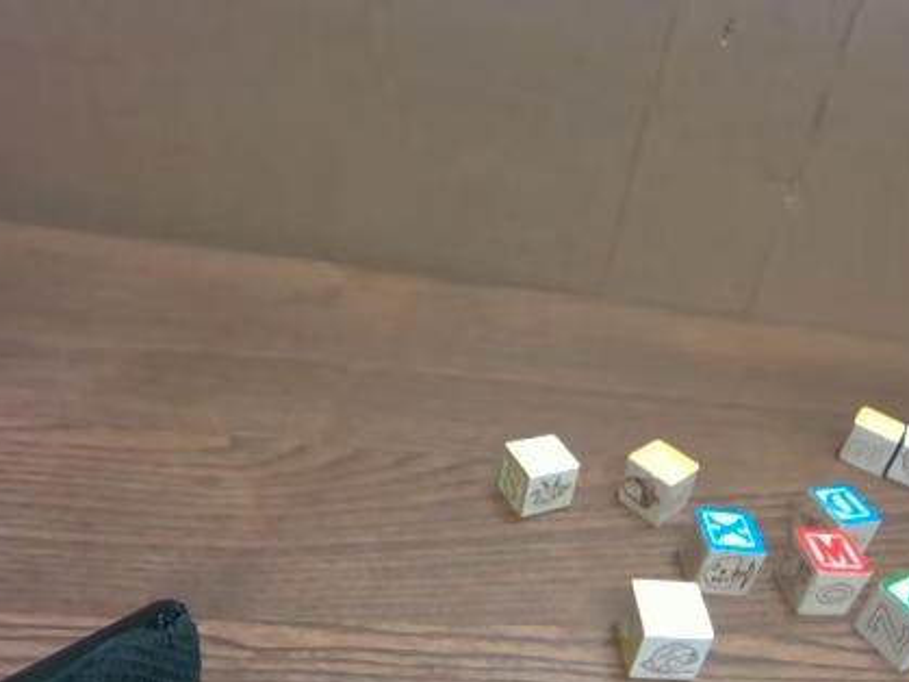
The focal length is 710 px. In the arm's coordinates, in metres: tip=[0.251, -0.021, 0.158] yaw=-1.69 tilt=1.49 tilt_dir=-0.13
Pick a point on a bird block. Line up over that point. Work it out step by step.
Bird block: at (721, 546)
Where the gripper would land: below the picture
Gap right in the picture ≈ 0.108 m
Gap up in the picture ≈ 0.188 m
Picture right, in the arm's axes = (cos(yaw), sin(yaw)) = (cos(-1.69), sin(-1.69)) = (-0.119, -0.993)
Picture up, in the arm's axes = (-sin(yaw), cos(yaw)) = (0.993, -0.119)
Move = gap right × picture right + gap up × picture up = 0.108 × (-0.119, -0.993) + 0.188 × (0.993, -0.119) = (0.174, -0.130) m
Target = tip + move = (0.251, -0.021) + (0.174, -0.130) = (0.425, -0.151) m
Length of the move = √(0.174² + (-0.130)²) = 0.217 m
Lined up before moving (within 0.02 m)? 0.217 ≥ 0.02, so no
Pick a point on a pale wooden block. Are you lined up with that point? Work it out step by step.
Pale wooden block: at (664, 628)
Where the gripper would land: below the picture
Gap right in the picture ≈ 0.074 m
Gap up in the picture ≈ 0.133 m
Picture right, in the arm's axes = (cos(yaw), sin(yaw)) = (cos(-1.69), sin(-1.69)) = (-0.119, -0.993)
Picture up, in the arm's axes = (-sin(yaw), cos(yaw)) = (0.993, -0.119)
Move = gap right × picture right + gap up × picture up = 0.074 × (-0.119, -0.993) + 0.133 × (0.993, -0.119) = (0.123, -0.089) m
Target = tip + move = (0.251, -0.021) + (0.123, -0.089) = (0.374, -0.110) m
Length of the move = √(0.123² + (-0.089)²) = 0.152 m
Lined up (within 0.02 m)? 0.152 ≥ 0.02, so no
